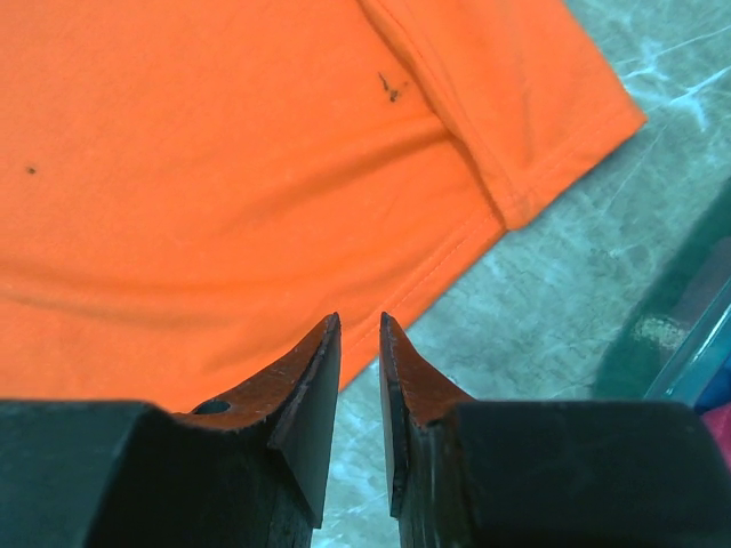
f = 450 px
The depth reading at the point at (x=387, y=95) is 22.0 centimeters.
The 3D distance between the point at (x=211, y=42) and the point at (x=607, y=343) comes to 25.4 centimeters.
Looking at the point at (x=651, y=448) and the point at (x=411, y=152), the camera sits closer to the point at (x=651, y=448).
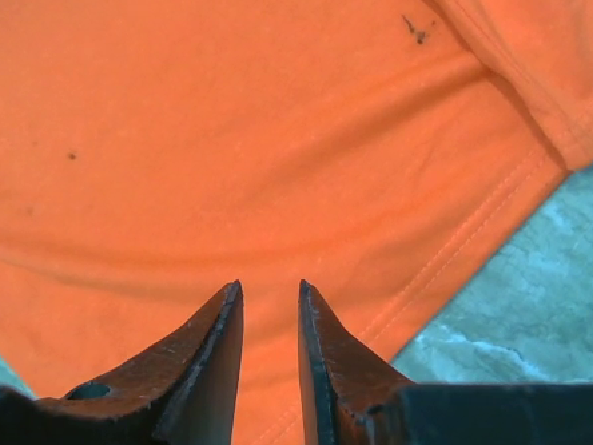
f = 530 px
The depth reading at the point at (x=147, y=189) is 26.0 centimeters.
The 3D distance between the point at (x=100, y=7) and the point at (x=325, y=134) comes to 13.1 centimeters.
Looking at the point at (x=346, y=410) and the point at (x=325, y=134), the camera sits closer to the point at (x=346, y=410).
